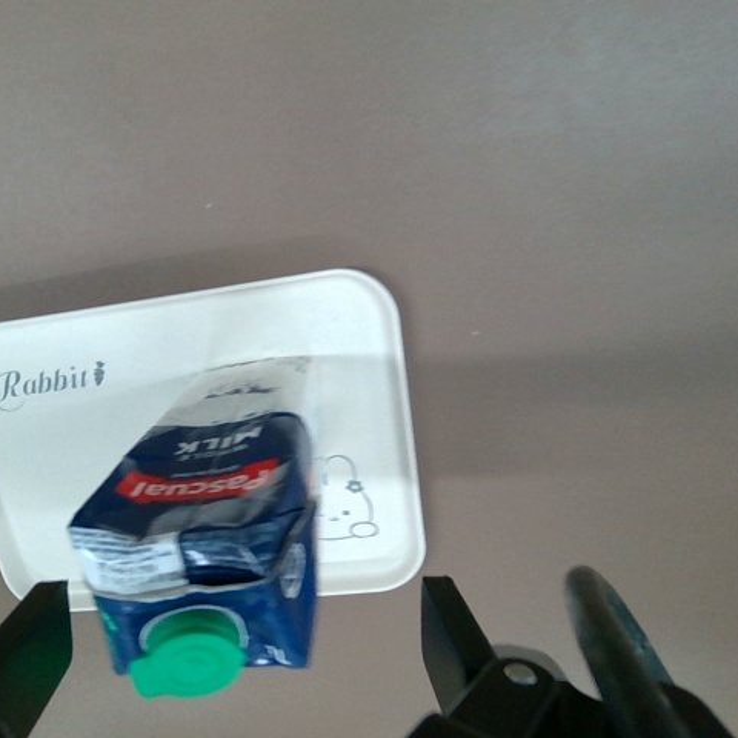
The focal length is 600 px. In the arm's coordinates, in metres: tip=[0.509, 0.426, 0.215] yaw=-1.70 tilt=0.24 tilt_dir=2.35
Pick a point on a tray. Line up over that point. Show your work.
Tray: at (97, 446)
Going straight down, the gripper lands at: (254, 561)
Gap right in the picture ≈ -0.144 m
Gap up in the picture ≈ -0.059 m (measured in the arm's xy plane; from this camera angle, the point appears above the landing spot)
Picture right, in the arm's axes = (cos(yaw), sin(yaw)) = (cos(-1.70), sin(-1.70)) = (-0.129, -0.992)
Picture up, in the arm's axes = (-sin(yaw), cos(yaw)) = (0.992, -0.129)
Move = gap right · picture right + gap up · picture up = -0.144 · (-0.129, -0.992) + (-0.059) · (0.992, -0.129) = (-0.040, 0.150) m
Target = tip + move = (0.509, 0.426) + (-0.040, 0.150) = (0.469, 0.576) m
Distance to move = √((-0.040)² + 0.150²) = 0.155 m
Lined up before the move (within 0.02 m)? 0.155 ≥ 0.02, so no
